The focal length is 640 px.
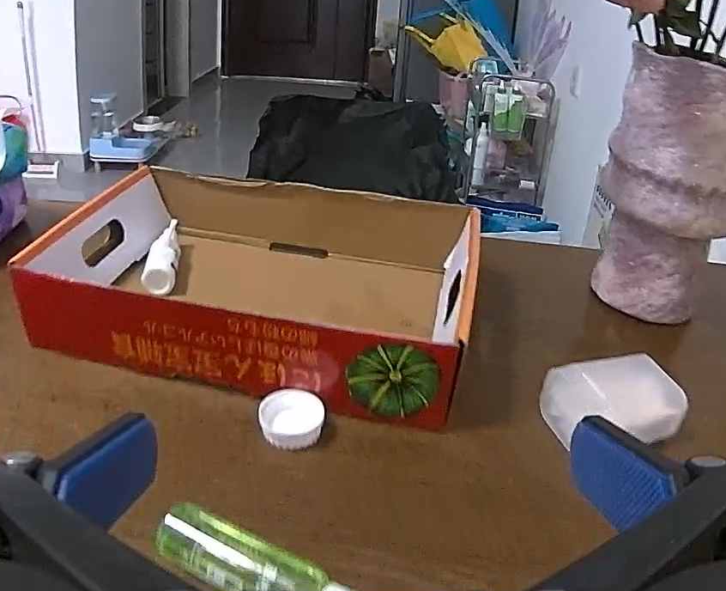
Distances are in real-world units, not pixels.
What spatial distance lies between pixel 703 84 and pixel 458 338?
29.2cm

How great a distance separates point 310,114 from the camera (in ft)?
5.396

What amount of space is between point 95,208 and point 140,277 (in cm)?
7.6

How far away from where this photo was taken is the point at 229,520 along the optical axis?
1.132ft

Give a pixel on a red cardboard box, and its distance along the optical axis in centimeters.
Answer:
(227, 338), 41.4 centimeters

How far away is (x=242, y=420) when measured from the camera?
42.0 cm

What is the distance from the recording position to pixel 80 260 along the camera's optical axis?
19.87 inches

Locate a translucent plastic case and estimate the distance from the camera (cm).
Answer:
[614, 398], 39.5 cm

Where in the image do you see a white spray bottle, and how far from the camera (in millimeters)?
(160,260), 543 millimeters

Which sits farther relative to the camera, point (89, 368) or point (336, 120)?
point (336, 120)

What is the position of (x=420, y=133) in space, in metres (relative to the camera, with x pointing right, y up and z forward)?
(0.151, 0.421, 1.630)

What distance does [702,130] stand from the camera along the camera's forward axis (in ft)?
1.497

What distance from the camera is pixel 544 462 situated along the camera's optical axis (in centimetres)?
40.2

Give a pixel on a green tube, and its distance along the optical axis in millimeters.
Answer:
(240, 552), 292 millimeters

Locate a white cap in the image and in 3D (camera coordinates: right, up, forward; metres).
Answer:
[289, 419], at (-0.047, -0.079, 0.400)

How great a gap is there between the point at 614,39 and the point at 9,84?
8.745 feet

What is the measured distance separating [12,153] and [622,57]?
4.486 ft

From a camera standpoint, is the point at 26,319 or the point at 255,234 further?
the point at 255,234

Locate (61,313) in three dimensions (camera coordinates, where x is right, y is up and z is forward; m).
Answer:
(-0.223, -0.015, 0.437)

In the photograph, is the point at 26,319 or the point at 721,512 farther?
the point at 26,319

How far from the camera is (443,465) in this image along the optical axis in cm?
39.6

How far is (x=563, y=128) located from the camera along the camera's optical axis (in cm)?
192.3
